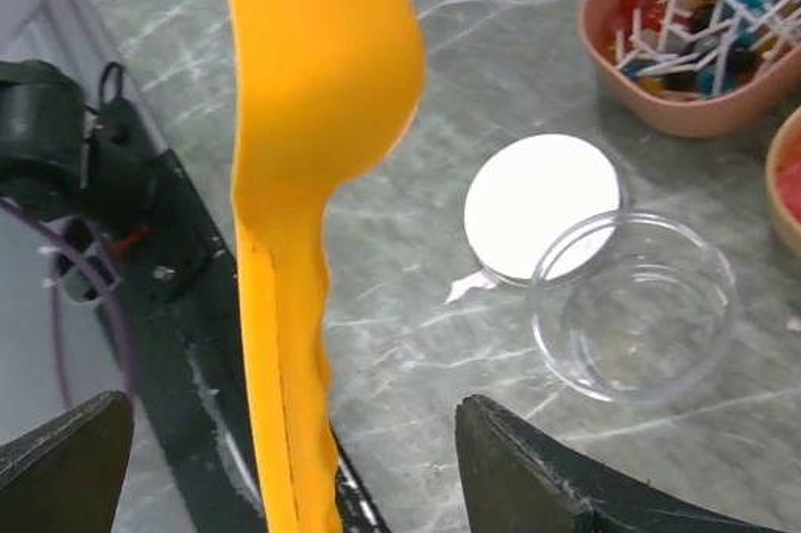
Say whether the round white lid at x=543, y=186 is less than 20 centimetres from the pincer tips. No.
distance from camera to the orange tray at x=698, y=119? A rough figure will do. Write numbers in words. Thirty-one centimetres.
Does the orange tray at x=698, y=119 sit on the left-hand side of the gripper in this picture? No.
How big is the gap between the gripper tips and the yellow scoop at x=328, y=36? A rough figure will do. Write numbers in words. Eight centimetres.
